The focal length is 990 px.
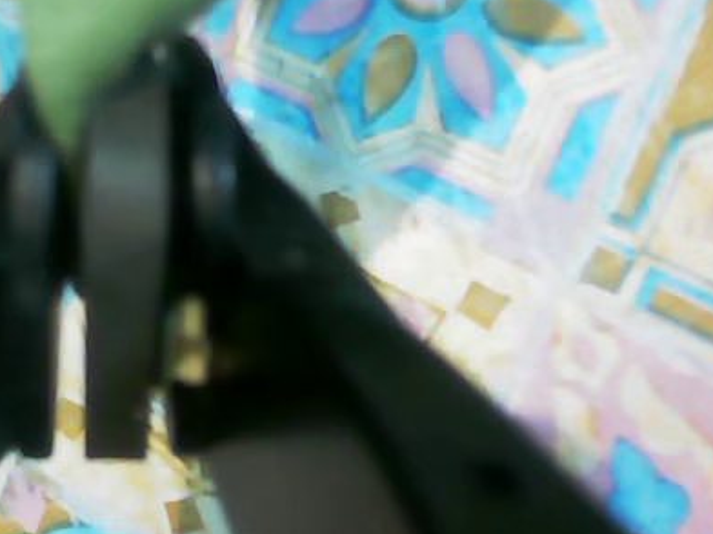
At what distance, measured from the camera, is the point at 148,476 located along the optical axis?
22.3 cm

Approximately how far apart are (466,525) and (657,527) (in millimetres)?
154

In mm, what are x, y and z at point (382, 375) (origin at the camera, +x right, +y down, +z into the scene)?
(1, 8, 76)

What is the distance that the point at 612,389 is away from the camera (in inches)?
8.21

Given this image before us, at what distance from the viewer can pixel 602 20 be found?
20.6 centimetres

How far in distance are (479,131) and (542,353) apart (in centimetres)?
4.5

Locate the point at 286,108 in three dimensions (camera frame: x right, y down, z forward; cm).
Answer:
(-1.6, -3.5, 21.6)

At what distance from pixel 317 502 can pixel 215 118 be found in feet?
0.13

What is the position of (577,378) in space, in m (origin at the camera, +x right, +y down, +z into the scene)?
(0.040, 0.021, 0.209)

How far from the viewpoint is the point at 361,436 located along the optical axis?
72mm

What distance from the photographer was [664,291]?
20.6cm

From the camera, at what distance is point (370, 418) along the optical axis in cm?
7.2

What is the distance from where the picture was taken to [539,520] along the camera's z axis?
0.07 meters

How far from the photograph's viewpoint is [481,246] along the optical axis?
8.34 inches

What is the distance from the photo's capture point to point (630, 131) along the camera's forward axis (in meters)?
0.21
